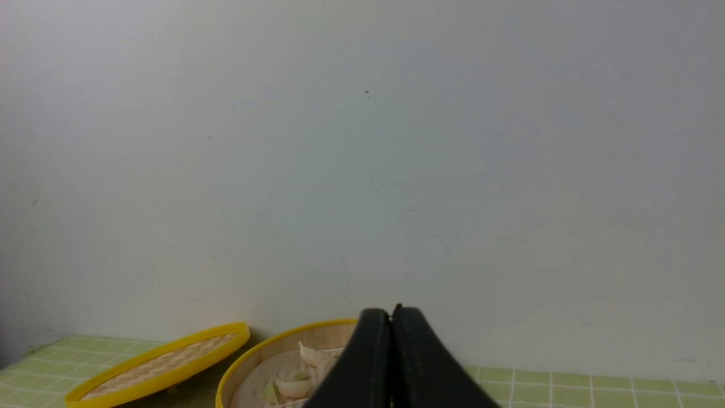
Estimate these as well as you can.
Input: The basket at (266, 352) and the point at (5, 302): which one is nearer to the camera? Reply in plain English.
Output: Of the two, the basket at (266, 352) and the point at (5, 302), the one nearest the camera is the basket at (266, 352).
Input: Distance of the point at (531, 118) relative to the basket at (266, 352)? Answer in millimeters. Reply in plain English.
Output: The real-world distance between the basket at (266, 352) and the point at (531, 118) is approximately 469 mm.
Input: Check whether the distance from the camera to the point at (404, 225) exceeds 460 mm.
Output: yes
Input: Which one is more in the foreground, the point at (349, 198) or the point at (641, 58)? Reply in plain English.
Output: Of the point at (349, 198) and the point at (641, 58), the camera is closer to the point at (641, 58).
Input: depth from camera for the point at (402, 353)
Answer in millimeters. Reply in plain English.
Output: The distance from the camera to the point at (402, 353) comes out to 93 mm.
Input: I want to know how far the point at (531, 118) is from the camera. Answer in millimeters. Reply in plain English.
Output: The estimated depth of the point at (531, 118) from the camera is 604 mm.
